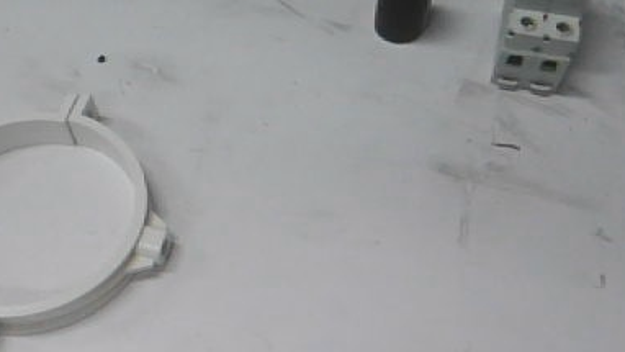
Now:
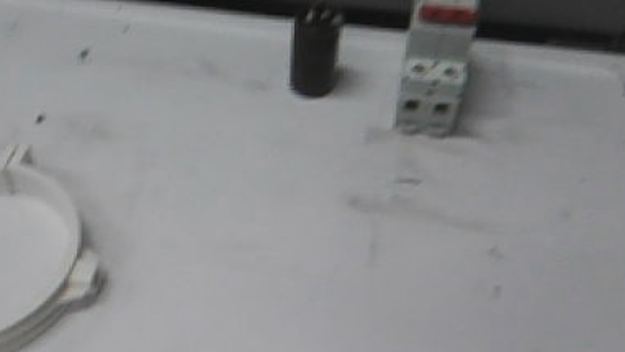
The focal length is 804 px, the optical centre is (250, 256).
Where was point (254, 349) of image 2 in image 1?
[332, 333]
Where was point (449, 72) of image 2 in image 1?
[561, 27]
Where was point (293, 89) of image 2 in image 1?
[379, 33]
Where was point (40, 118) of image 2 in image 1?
[101, 59]
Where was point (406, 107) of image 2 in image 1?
[509, 61]
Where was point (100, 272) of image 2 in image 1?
[169, 239]
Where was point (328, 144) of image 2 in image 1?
[416, 99]
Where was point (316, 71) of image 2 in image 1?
[407, 17]
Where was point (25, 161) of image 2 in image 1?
[87, 112]
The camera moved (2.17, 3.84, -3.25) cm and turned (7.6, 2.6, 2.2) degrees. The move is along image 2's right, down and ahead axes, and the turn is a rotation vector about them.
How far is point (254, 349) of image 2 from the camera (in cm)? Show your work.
Same point in image 1: (332, 333)
Lens distortion: small
Corrected for the turn = (332, 333) rotated by (-7.6, -2.6, -2.2) degrees = (302, 440)
Shift in y = 440 - 349 = 91 px
Pixels from centre = 440 - 256 = 184 px
Depth = (focal length * move down - pixels from centre * move ahead) / shift = (804 * 3.84 - 184 * (-3.25)) / 91 = (3087.36 - (-598)) / 91 = 3685.36 / 91 = 40.5 cm
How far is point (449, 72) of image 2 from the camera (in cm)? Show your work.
Same point in image 1: (561, 27)
Lens distortion: small
Corrected for the turn = (561, 27) rotated by (-7.6, -2.6, -2.2) degrees = (505, 131)
Shift in y = 131 - 72 = 59 px
Pixels from centre = 131 - 256 = -125 px
Depth = (focal length * move down - pixels from centre * move ahead) / shift = (804 * 3.84 - (-125) * (-3.25)) / 59 = (3087.36 - 406.25) / 59 = 2681.11 / 59 = 45.4 cm
